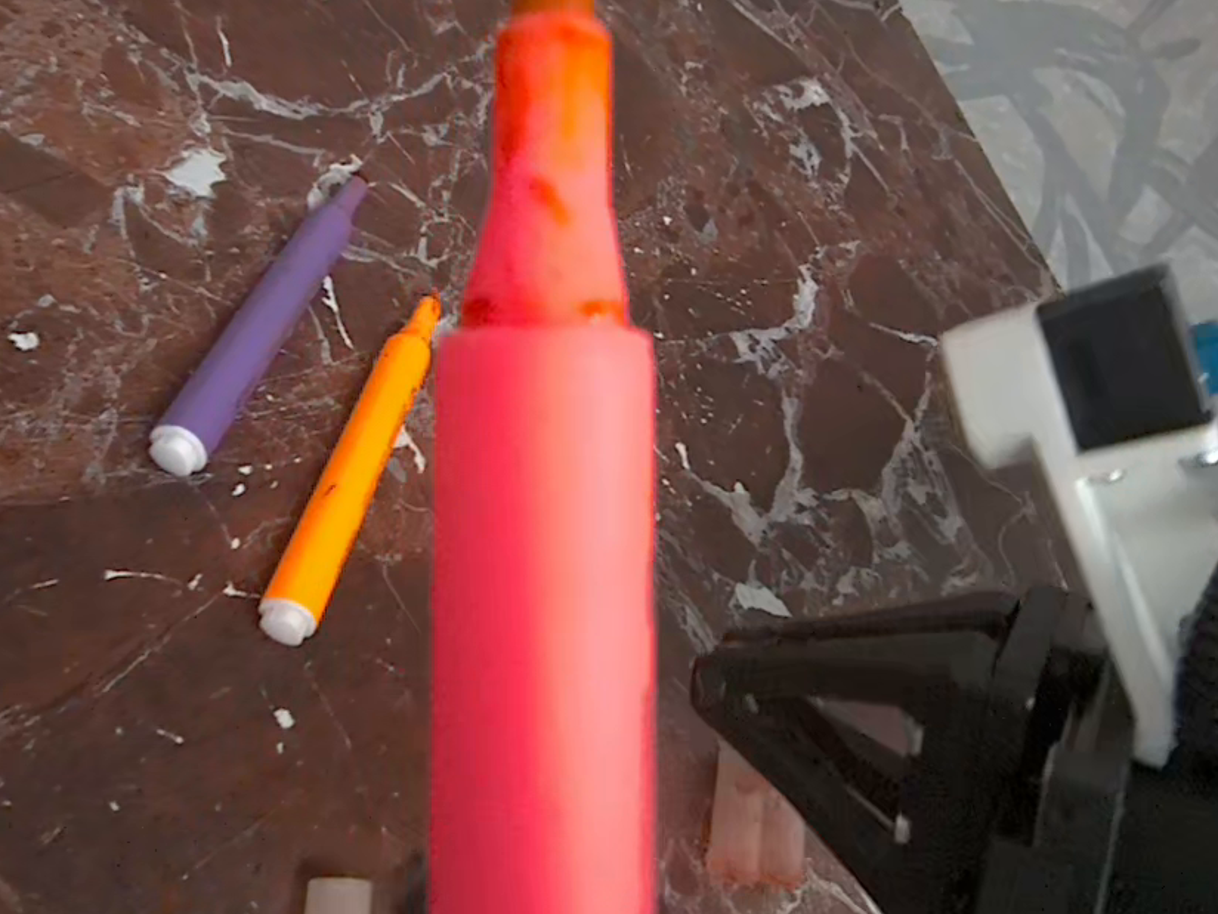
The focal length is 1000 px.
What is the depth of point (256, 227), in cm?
31.7
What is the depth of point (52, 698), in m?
0.230
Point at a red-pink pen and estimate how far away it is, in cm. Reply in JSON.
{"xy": [541, 574], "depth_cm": 6.3}
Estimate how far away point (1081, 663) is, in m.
0.223
